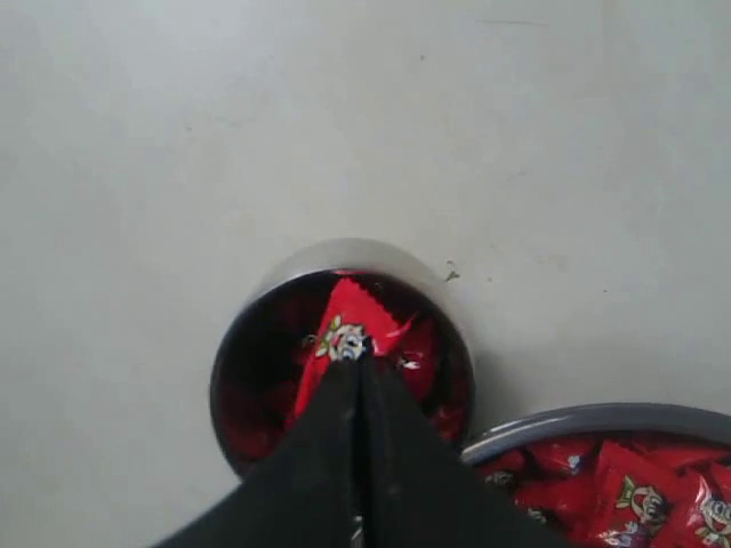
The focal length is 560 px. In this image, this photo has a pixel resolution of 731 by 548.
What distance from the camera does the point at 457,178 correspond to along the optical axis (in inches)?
8.55

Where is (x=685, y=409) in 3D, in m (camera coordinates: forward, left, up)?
(0.183, -0.104, -0.051)

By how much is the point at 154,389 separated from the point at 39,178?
3.72 inches

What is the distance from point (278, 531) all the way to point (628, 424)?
156mm

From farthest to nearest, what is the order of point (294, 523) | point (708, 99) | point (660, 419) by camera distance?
point (708, 99) → point (660, 419) → point (294, 523)

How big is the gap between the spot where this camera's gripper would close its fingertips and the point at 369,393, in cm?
2.2

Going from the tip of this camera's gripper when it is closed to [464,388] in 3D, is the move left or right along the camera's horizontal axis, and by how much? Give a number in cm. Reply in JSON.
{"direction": "right", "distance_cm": 2.6}

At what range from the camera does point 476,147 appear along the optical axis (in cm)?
21.6

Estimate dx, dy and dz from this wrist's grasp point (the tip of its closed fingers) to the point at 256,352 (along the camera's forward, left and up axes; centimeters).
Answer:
(4.1, 3.0, 0.3)

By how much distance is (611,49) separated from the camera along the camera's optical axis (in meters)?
0.213

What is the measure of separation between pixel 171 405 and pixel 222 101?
0.400 ft

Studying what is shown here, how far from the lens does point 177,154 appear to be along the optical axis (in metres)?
0.220

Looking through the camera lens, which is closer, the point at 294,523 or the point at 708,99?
the point at 294,523

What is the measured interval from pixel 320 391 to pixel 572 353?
0.149m

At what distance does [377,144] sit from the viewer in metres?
0.218

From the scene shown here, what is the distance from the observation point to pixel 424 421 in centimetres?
8.9

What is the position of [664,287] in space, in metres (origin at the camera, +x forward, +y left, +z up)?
(0.216, -0.114, -0.014)

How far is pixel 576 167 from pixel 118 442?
0.687 feet

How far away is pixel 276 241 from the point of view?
0.725 ft

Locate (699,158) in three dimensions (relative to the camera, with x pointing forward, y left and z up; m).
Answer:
(0.214, -0.126, 0.035)

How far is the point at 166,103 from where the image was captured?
0.721 ft

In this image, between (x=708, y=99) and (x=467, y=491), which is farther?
(x=708, y=99)

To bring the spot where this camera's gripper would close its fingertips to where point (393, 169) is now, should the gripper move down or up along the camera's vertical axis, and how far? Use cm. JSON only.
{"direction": "up", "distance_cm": 6.3}

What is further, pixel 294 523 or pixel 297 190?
pixel 297 190

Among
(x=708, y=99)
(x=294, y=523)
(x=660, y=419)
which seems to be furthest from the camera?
(x=708, y=99)

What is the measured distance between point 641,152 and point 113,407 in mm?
228

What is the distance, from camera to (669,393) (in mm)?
218
